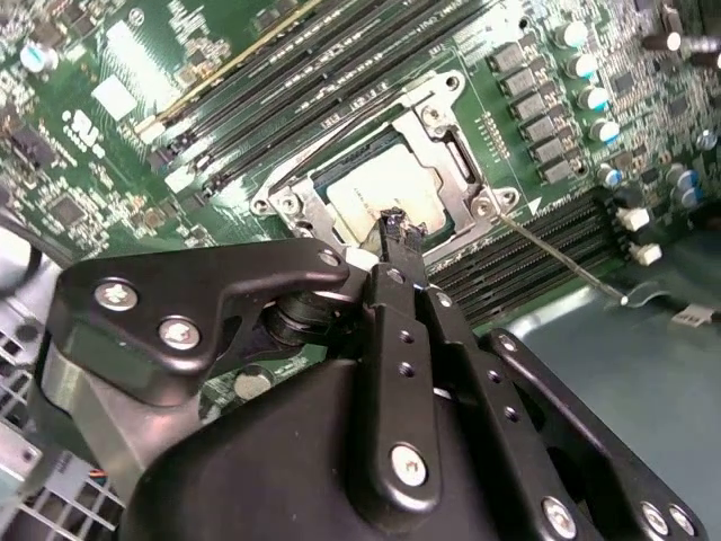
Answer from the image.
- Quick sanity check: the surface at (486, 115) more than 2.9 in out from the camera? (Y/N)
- Y
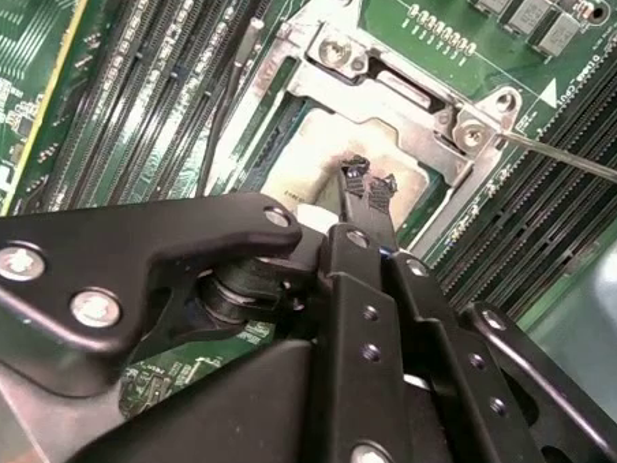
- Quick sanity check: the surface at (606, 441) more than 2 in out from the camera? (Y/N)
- Y
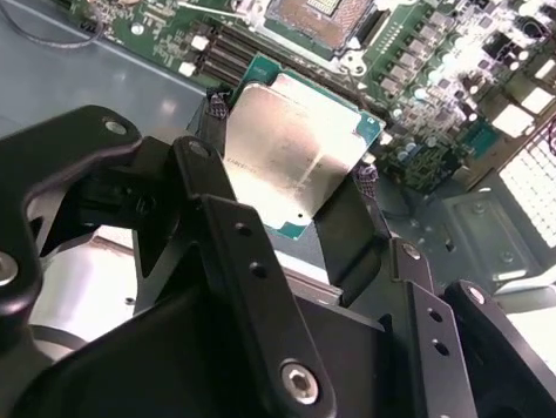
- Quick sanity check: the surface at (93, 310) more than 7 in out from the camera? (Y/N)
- Y
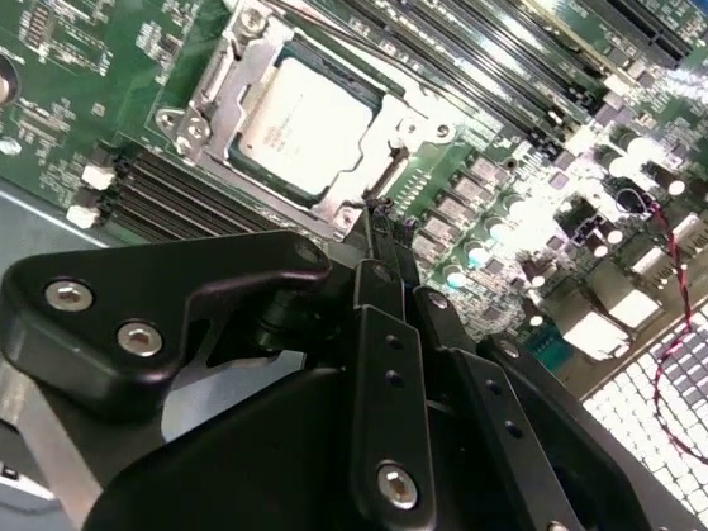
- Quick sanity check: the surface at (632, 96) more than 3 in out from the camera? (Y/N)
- Y
